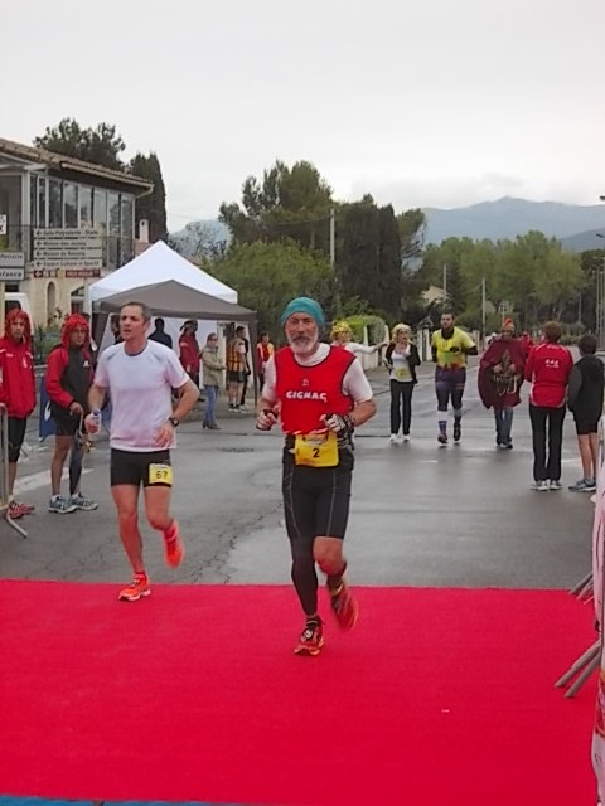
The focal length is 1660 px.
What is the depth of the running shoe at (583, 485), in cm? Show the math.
Edges: (569, 486), (595, 488)
Real size across the line of sight: about 26.1 cm
Apparent size = sqrt((595 - 569)^2 + (488 - 486)^2) = 26 px
Distance = focal length * real size / apparent size = 1660 * 26.1 / 26 = 1666.4 cm
